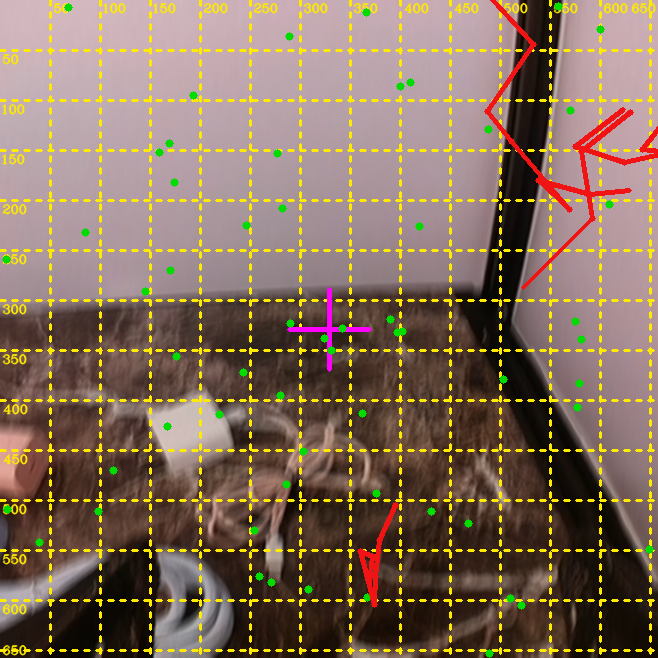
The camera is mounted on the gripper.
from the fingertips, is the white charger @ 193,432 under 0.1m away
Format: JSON {"estimate": false}
